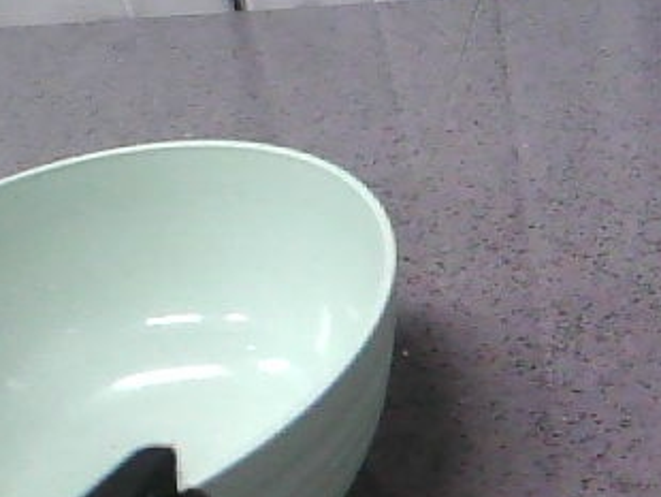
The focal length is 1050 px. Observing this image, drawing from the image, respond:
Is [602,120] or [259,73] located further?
[259,73]

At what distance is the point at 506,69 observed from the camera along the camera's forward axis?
64.6 cm

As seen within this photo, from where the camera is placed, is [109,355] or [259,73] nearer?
[109,355]

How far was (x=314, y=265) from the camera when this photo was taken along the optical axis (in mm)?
390

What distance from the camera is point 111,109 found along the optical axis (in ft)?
2.284

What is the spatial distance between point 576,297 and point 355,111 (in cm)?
23.4

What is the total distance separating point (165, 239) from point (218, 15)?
425mm

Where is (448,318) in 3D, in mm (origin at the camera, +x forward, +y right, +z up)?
(447, 51, -30)

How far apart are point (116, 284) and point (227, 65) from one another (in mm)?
332

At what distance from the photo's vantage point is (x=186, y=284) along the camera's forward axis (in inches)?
16.68

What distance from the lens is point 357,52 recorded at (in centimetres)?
70.8

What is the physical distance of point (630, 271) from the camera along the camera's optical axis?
17.68 inches

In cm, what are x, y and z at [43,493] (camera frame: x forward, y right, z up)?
(38.6, -9.9, -8.5)

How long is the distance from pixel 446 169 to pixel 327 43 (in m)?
0.210

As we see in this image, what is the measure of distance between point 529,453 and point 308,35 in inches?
17.41

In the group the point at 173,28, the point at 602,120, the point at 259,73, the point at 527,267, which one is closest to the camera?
the point at 527,267

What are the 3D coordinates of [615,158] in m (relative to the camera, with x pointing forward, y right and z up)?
(0.532, 0.148, 0.047)

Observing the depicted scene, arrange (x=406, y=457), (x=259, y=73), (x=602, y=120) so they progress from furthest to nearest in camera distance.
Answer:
(x=259, y=73), (x=602, y=120), (x=406, y=457)

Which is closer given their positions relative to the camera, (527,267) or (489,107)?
(527,267)

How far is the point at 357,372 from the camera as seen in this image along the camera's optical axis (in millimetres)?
283

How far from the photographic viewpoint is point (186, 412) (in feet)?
1.328

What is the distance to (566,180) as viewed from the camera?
52.3cm

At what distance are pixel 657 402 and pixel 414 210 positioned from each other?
18.3 cm
